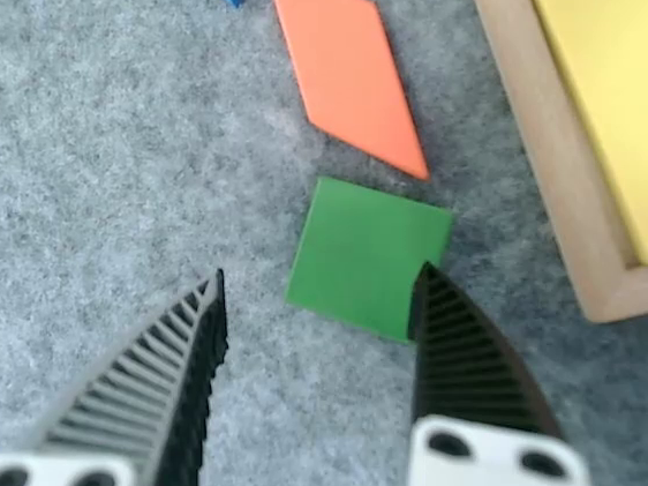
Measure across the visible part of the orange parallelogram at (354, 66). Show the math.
Physical size ≈ 2.5 cm
Edge pixels: (298, 84), (392, 55)
Apparent size = √((392 - 298)² + (84 - 55)²) = 98 px
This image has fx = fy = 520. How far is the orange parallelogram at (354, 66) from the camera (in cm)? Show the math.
Distance = focal length · physical size / apparent size = 520 · 2.5 / 98 = 13.3 cm
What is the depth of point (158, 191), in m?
0.161
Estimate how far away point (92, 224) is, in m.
0.167
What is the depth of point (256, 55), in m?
0.153
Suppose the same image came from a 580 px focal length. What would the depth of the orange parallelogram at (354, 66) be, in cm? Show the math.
Distance = focal length · physical size / apparent size = 580 · 2.5 / 98 = 14.8 cm
